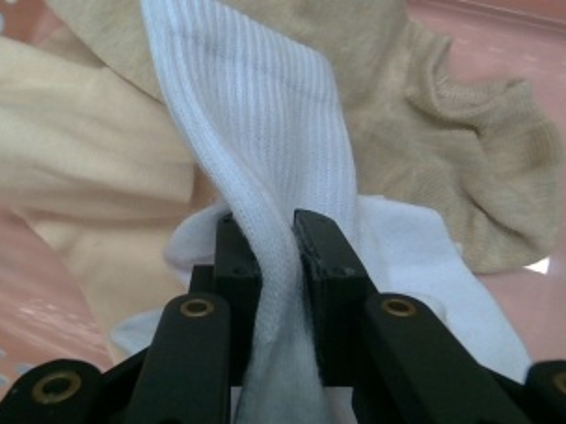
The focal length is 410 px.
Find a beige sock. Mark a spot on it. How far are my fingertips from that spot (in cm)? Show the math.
Where the fingertips would meet: at (272, 246), depth ~ 11.2 cm
Beige sock: at (60, 144), depth ~ 12.3 cm
Ahead = object depth - fingertip depth = 12.3 - 11.2 = 1.1 cm
Right of the fingertips ~ -6.4 cm
Down from the fingertips ~ -3.1 cm
Distance = sqrt(ahead**2 + right**2 + down**2) = sqrt(1.1**2 + (-6.4)**2 + (-3.1)**2) = 7.2 cm
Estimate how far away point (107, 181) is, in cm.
12.4
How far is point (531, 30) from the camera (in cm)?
15.6
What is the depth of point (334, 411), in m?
0.082
